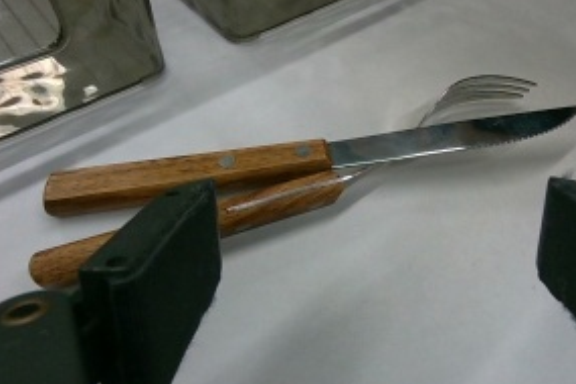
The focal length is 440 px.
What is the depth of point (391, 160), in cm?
16.5
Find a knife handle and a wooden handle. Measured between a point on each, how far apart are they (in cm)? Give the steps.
Knife handle: at (106, 186), depth ≈ 14.8 cm
Wooden handle: at (255, 209), depth ≈ 14.7 cm
Gap in the image plane ≈ 5.2 cm
Depth gap = 14.8 - 14.7 = 0.1 cm
Distance = √(gap in the image plane² + depth gap²) = √(5.2² + 0.1²) = 5.2 cm
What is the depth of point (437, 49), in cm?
23.3
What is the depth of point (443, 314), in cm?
14.4
